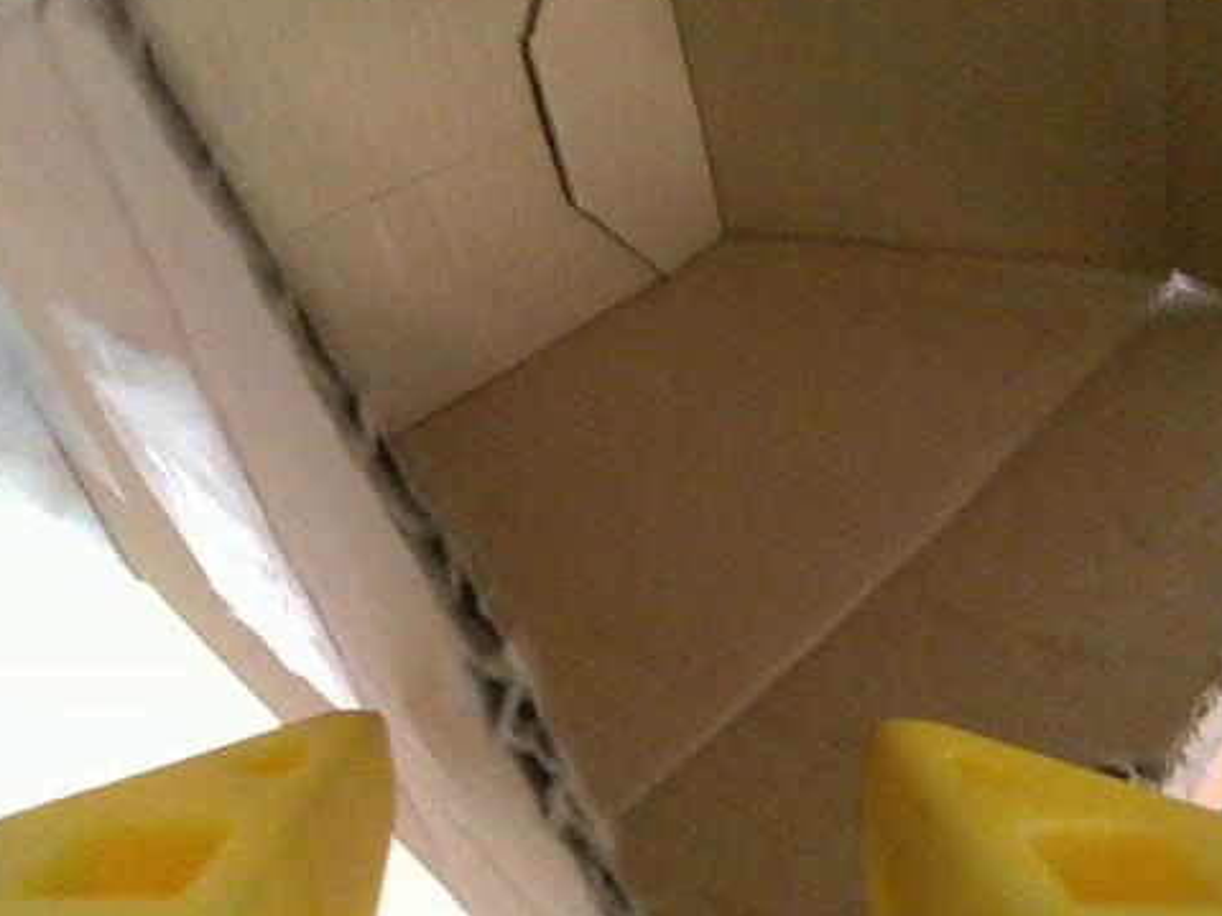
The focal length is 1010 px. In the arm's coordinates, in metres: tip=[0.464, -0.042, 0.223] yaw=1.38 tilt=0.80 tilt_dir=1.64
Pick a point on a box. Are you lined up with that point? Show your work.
Box: pixel (677, 264)
Going straight down, the gripper lands at: (15, 380)
Error right in the picture ≈ 0.203 m
Error up in the picture ≈ 0.011 m
Picture right, in the arm's axes = (cos(yaw), sin(yaw)) = (cos(1.38), sin(1.38)) = (0.190, 0.982)
Picture up, in the arm's axes = (-sin(yaw), cos(yaw)) = (-0.982, 0.190)
Move = error right × picture right + error up × picture up = 0.203 × (0.190, 0.982) + 0.011 × (-0.982, 0.190) = (0.028, 0.201) m
Goal = tip + move = (0.464, -0.042) + (0.028, 0.201) = (0.492, 0.159) m
Length of the move = √(0.028² + 0.201²) = 0.203 m
Lined up (within 0.02 m)? 0.203 ≥ 0.02, so no
